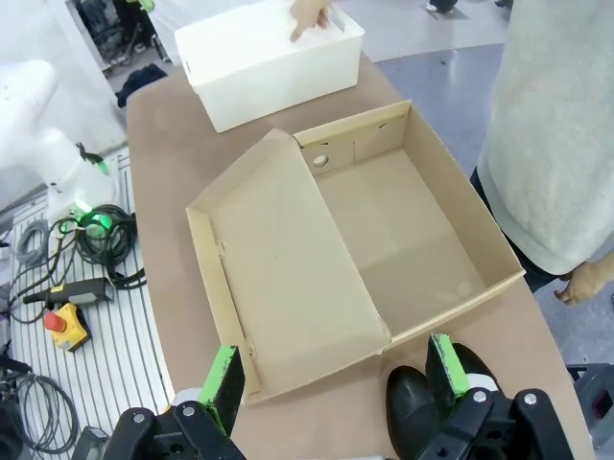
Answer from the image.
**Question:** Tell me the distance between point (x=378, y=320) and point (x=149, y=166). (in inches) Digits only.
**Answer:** 22.2

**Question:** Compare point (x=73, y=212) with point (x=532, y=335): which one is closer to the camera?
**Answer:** point (x=532, y=335)

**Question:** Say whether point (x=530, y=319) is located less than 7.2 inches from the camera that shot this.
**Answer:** No.

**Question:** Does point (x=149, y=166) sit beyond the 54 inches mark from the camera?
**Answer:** No.

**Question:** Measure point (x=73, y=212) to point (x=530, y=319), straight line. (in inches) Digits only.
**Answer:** 37.5

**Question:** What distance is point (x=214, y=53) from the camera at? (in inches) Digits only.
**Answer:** 25.5

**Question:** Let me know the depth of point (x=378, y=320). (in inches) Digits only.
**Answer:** 14.7

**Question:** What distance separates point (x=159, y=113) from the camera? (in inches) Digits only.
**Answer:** 29.7

